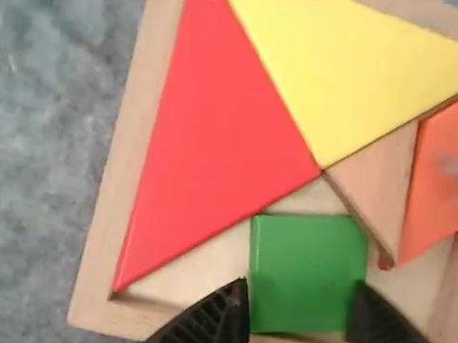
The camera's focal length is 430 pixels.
Find the true width of the green square. (in cm) Return JSON.
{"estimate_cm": 3.7}
Tell me the distance from the viewpoint to the yellow triangle at x=359, y=67. (in cm) Return JSON.
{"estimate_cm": 12.9}
What distance is the red triangle at x=209, y=160 from the camera at? (in cm) Return JSON.
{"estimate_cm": 12.6}
